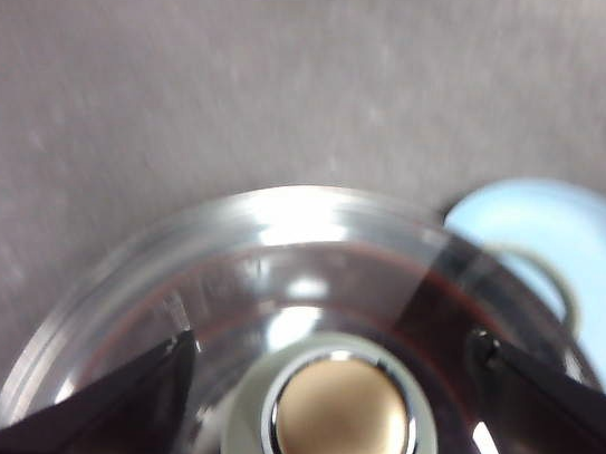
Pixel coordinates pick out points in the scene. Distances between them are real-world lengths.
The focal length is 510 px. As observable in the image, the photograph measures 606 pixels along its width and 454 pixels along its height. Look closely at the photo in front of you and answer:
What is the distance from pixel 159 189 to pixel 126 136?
64mm

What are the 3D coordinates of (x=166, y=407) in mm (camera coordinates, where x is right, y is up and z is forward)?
(-30, -40, 112)

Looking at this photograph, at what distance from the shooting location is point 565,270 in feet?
1.321

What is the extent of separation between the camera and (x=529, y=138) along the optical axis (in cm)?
48.3

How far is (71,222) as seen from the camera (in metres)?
0.403

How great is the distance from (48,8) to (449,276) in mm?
498

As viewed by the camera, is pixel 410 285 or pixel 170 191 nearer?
pixel 410 285

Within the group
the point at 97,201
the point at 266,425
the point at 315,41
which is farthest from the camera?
the point at 315,41

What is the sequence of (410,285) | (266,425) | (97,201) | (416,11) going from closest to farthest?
(266,425)
(410,285)
(97,201)
(416,11)

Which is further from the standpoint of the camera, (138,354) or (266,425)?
(138,354)

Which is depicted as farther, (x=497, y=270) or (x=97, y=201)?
(x=97, y=201)

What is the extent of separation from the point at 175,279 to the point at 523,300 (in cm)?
16.7

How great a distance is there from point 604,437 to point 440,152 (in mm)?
414

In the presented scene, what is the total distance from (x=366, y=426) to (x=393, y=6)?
1.763ft

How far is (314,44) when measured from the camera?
53.6 cm

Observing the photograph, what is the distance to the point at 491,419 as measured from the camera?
11.4 cm

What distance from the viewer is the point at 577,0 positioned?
0.611m

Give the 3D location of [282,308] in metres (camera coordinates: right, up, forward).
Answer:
(-0.012, -0.050, 0.311)

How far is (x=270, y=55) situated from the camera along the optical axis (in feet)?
1.712

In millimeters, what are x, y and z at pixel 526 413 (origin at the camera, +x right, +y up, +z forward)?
(44, -37, 98)

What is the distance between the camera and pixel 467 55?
1.783 feet

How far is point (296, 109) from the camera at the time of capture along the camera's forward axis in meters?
0.484

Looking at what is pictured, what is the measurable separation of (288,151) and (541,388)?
0.380 m
